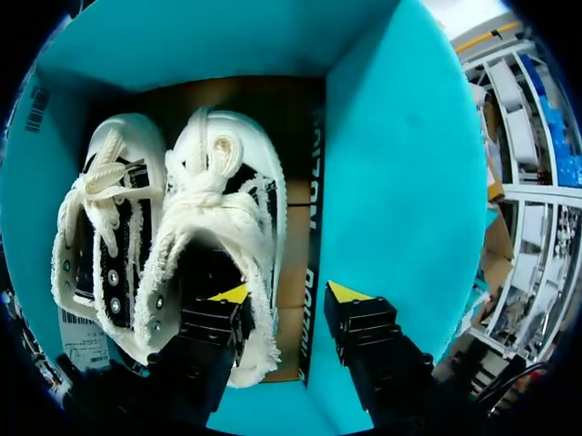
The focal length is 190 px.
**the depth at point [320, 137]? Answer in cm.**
Its depth is about 16.0 centimeters.

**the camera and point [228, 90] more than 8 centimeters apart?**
yes

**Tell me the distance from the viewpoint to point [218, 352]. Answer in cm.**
It's roughly 5.2 centimeters from the lens.

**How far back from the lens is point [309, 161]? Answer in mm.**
178 millimeters.

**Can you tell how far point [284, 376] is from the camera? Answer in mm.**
Roughly 201 millimeters.

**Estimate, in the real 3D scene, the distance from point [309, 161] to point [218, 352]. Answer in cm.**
The distance is about 16.7 centimeters.

